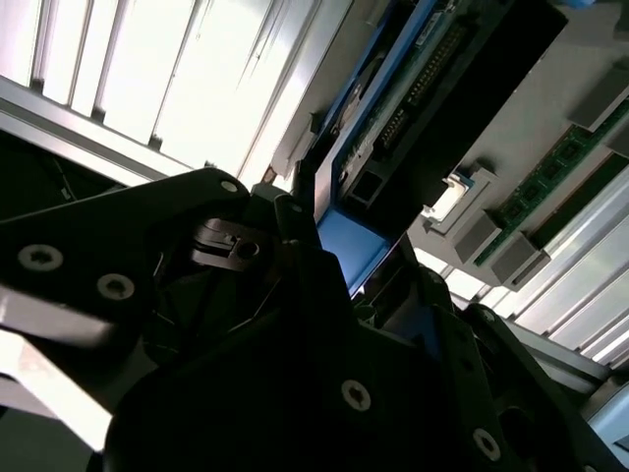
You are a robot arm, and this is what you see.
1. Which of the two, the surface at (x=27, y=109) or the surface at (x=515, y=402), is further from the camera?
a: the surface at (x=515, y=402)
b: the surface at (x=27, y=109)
b
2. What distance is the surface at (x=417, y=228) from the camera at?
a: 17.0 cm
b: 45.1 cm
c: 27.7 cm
c
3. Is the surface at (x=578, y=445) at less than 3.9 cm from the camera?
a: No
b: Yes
a
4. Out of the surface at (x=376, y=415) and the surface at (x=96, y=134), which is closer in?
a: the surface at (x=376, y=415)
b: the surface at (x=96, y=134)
a
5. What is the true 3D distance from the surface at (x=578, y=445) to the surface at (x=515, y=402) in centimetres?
1.6 cm.
